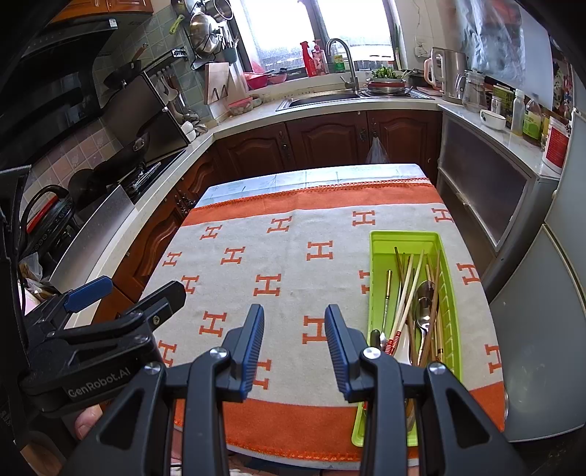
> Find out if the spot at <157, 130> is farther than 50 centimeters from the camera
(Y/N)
Y.
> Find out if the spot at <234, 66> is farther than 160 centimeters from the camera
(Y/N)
N.
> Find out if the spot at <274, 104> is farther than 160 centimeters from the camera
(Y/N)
N.
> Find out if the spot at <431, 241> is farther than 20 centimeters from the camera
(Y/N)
Y.
